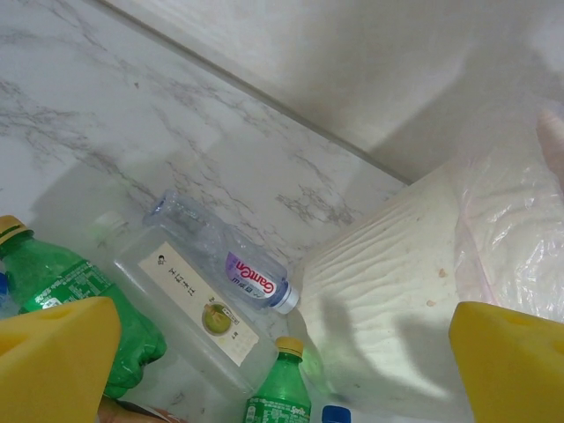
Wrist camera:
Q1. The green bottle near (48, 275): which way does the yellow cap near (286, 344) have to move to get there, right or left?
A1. Left.

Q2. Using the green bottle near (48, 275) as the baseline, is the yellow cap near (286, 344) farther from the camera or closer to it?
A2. Farther.

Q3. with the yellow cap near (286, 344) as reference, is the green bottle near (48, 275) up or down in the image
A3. Up.

